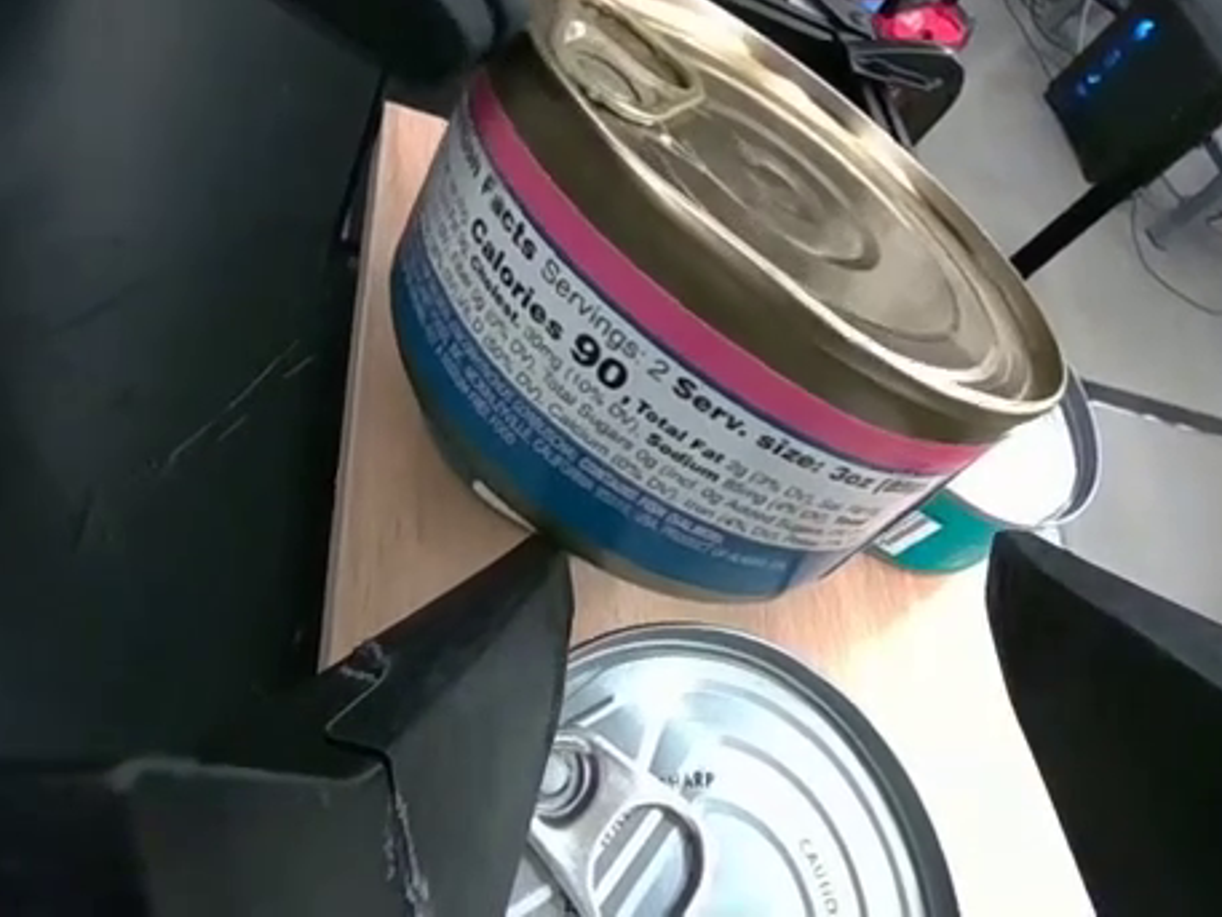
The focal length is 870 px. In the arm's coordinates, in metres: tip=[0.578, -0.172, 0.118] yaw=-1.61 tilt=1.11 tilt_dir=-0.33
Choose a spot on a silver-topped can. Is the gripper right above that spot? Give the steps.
Silver-topped can: at (667, 773)
Where the gripper would land: (804, 577)
Gap right in the picture ≈ 0.000 m
Gap up in the picture ≈ -0.015 m
Picture right, in the arm's axes = (cos(yaw), sin(yaw)) = (cos(-1.61), sin(-1.61)) = (-0.039, -0.999)
Picture up, in the arm's axes = (-sin(yaw), cos(yaw)) = (0.999, -0.039)
Move = gap right × picture right + gap up × picture up = 0.000 × (-0.039, -0.999) + (-0.015) × (0.999, -0.039) = (-0.015, 0.001) m
New position = tip + move = (0.578, -0.172) + (-0.015, 0.001) = (0.563, -0.171) m
Distance to move = √((-0.015)² + 0.001²) = 0.015 m
Lined up (within 0.02 m)? 0.015 < 0.02, so yes
